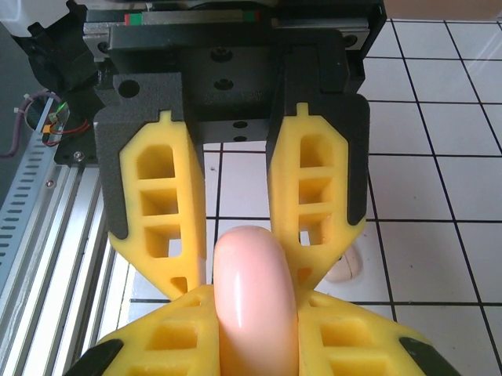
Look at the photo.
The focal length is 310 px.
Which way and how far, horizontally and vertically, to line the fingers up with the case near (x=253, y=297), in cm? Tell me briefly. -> 0.1 centimeters left and 1.9 centimeters up.
